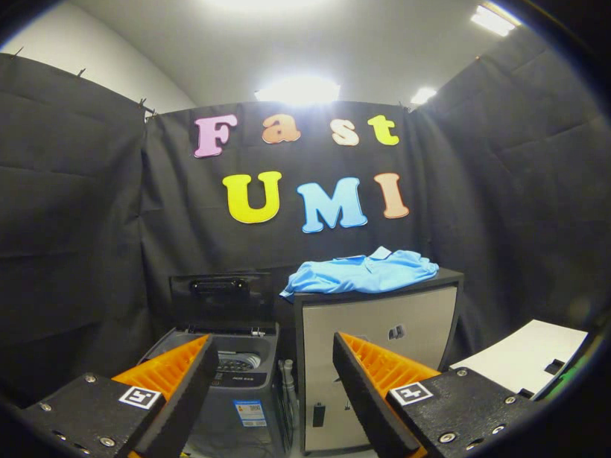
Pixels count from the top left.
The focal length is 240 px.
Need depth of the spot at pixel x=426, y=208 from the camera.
133 centimetres
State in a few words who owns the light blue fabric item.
Can't tell from the photo.
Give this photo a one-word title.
Laundry
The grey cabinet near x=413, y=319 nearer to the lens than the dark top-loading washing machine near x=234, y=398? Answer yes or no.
No
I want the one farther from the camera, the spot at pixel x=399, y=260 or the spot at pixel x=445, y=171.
The spot at pixel x=445, y=171
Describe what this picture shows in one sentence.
A gripper with orange-lined fingers faces an open dark washing machine and a cabinet with light blue fabric on top, in front of black curtains with colorful letters reading "Fast UMI".
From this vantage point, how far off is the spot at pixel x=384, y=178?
135 centimetres
